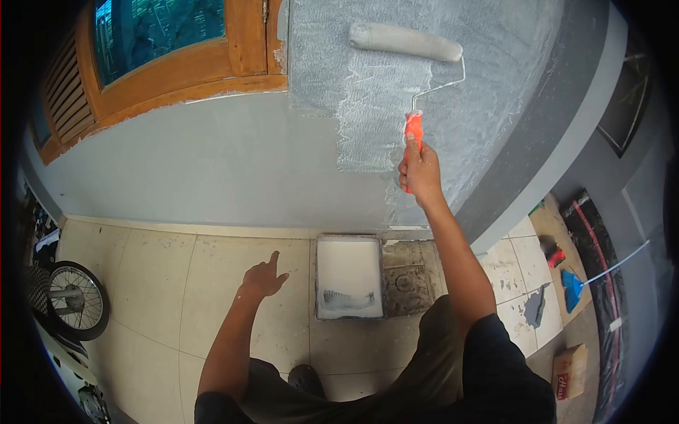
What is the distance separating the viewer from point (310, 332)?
0.736m

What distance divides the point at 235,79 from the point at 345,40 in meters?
0.263

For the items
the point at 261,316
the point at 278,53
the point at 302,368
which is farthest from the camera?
the point at 261,316

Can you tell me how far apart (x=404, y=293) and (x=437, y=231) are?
2.038 feet

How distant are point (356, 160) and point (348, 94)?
0.219 meters

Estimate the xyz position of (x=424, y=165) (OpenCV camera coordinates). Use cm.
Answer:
(12.8, -7.6, 35.0)

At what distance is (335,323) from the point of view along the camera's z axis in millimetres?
746

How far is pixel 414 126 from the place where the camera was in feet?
1.218

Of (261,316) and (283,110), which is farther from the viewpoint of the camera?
(261,316)

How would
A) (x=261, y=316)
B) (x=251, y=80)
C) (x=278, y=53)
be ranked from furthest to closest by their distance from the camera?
(x=261, y=316), (x=251, y=80), (x=278, y=53)

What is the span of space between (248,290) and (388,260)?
2.251 feet

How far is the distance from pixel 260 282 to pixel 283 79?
0.459 metres

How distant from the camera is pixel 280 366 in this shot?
0.628 meters

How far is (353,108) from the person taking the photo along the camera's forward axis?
0.492 m

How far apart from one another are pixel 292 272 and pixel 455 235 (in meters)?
0.712

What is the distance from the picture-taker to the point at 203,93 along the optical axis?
0.399 meters

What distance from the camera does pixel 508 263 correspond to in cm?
106.1

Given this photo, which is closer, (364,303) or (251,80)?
(251,80)

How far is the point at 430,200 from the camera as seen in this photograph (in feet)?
1.129

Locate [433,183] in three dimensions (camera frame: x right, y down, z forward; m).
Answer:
(0.143, -0.045, 0.347)

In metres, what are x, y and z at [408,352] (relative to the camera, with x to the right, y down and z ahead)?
(0.245, 0.584, 0.727)

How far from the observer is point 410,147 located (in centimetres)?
36.3

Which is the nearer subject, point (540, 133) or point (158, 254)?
point (540, 133)
